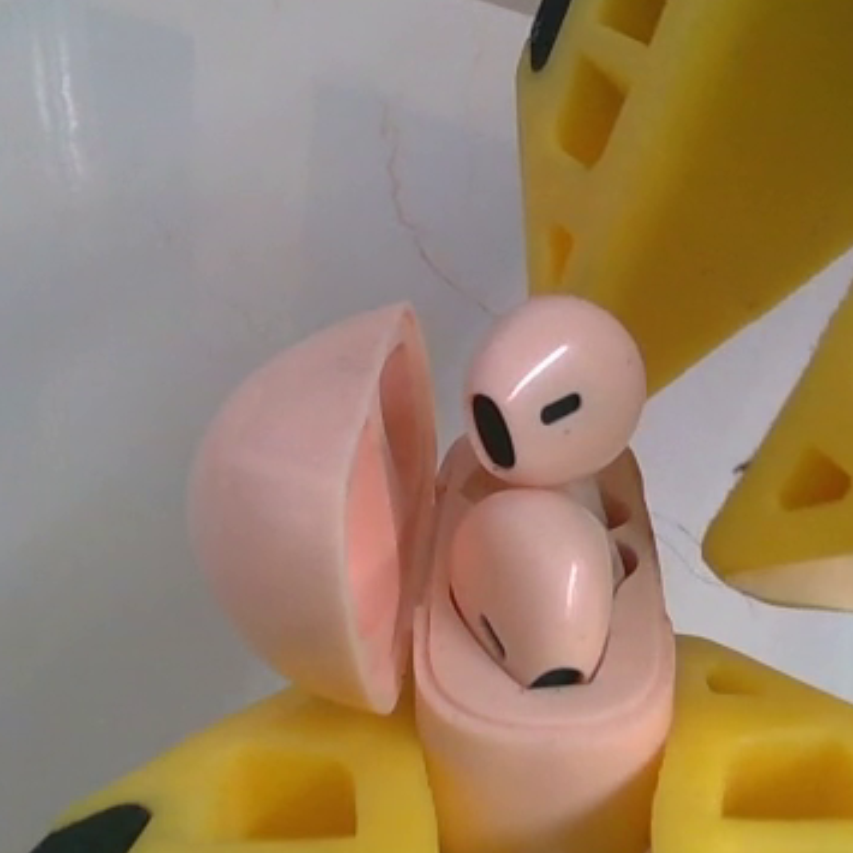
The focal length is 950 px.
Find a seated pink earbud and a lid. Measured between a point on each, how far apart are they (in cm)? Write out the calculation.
Seated pink earbud: pixel (534, 587), depth ≈ 6.9 cm
Lid: pixel (315, 467), depth ≈ 6.8 cm
Difference in the image plane ≈ 1.8 cm
Depth difference = 6.9 − 6.8 = 0.1 cm
Distance = √(difference in the image plane² + depth difference²) = √(1.8² + 0.1²) = 1.8 cm
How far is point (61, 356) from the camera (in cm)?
29.3
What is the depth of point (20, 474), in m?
0.255
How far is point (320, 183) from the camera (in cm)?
40.0
